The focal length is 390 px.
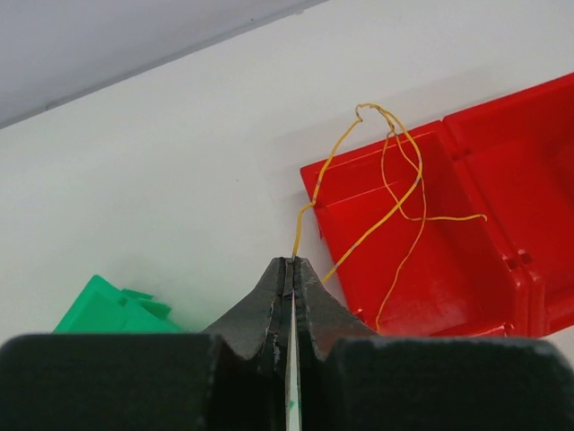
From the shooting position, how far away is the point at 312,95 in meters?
0.425

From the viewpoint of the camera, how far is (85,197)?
428 millimetres

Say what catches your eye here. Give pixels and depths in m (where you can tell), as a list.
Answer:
- thin orange-yellow cable (421, 166)
- red double bin (541, 278): 0.253 m

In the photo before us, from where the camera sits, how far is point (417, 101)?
40.3 cm

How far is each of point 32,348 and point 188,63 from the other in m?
0.483

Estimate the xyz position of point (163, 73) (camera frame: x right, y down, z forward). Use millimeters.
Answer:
(-146, -169, 468)

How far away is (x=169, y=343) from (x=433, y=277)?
13.29 inches

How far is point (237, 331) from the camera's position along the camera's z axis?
0.256 ft

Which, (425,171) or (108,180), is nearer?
(425,171)

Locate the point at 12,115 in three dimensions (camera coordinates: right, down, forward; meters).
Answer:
(-0.338, -0.123, 0.486)

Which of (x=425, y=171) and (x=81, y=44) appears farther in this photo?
(x=81, y=44)

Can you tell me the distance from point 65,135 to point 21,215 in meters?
0.103

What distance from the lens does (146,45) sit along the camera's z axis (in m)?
0.461

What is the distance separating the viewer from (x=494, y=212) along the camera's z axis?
274 mm

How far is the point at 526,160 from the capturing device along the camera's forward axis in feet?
1.180

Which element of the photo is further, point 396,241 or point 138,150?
point 138,150

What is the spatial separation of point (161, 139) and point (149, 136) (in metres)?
0.017

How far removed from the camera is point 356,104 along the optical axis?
41.3 cm
